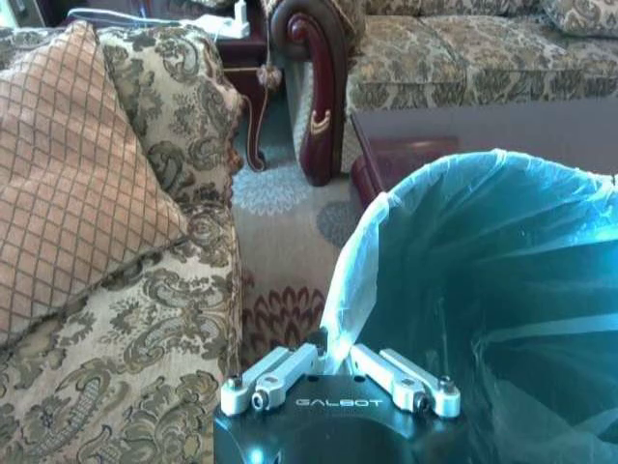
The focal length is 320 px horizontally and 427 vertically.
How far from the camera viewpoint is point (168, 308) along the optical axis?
22.71 inches

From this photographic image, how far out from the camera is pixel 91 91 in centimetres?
63.7

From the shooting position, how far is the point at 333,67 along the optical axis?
1238 mm

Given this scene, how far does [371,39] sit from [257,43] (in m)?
0.517

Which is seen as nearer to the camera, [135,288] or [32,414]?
[32,414]

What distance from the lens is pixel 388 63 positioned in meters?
1.279

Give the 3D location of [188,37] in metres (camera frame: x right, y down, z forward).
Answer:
(-0.309, -0.361, 0.766)

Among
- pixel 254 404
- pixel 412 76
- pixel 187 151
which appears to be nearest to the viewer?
pixel 254 404

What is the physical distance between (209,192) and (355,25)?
0.872 meters

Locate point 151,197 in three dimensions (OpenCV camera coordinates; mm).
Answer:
(-333, -53, 635)

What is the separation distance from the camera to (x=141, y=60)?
710 millimetres

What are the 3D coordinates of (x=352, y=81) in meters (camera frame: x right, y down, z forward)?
(0.159, -0.460, 1.268)

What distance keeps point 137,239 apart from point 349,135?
96.7 cm

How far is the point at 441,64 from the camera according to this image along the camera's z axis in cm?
131.0

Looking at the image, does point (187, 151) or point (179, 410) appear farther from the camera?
point (187, 151)

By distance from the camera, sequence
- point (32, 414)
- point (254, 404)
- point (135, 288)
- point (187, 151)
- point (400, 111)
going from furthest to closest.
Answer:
1. point (400, 111)
2. point (187, 151)
3. point (135, 288)
4. point (32, 414)
5. point (254, 404)

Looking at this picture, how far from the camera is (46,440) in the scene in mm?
440

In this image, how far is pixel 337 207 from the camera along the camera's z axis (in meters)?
1.422

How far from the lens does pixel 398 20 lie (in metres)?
1.590

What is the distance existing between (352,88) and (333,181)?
1.131ft

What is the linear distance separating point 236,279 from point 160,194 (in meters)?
0.207

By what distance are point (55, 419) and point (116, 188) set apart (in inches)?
12.24

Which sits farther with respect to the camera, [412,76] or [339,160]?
[339,160]
